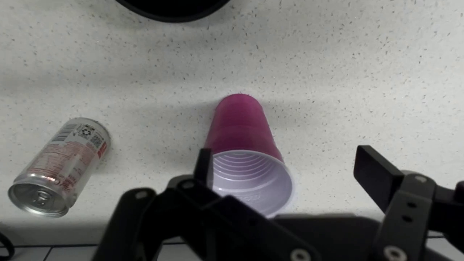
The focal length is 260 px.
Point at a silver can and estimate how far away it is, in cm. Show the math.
Pixel: (59, 166)
Endpoints: (41, 150), (83, 187)
Size in pixels = √((83 - 41)² + (187 - 150)²) = 56 px
Actual size ≈ 5.6 cm
Distance = focal length × actual size / size in pixels = 260 × 5.6 / 56 = 26.0 cm
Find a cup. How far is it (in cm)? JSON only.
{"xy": [241, 125], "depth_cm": 23.7}
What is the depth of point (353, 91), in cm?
30.2
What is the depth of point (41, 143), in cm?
35.0
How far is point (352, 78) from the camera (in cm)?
29.2
